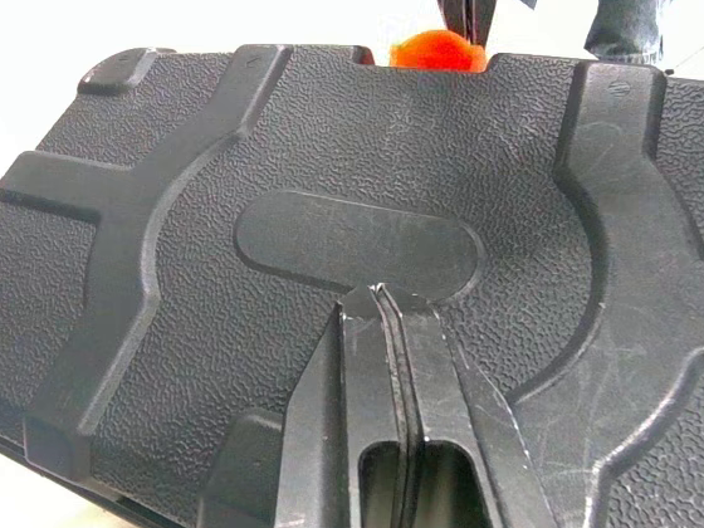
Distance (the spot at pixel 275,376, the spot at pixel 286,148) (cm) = 6.4
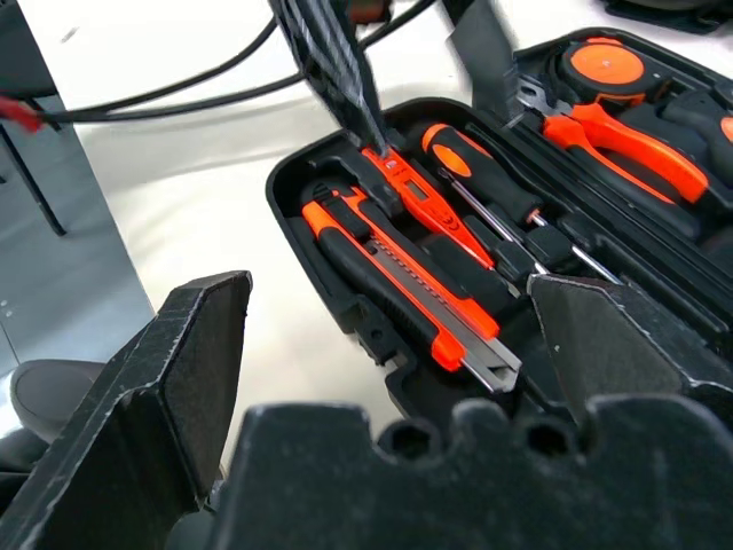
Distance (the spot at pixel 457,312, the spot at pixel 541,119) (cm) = 14.9
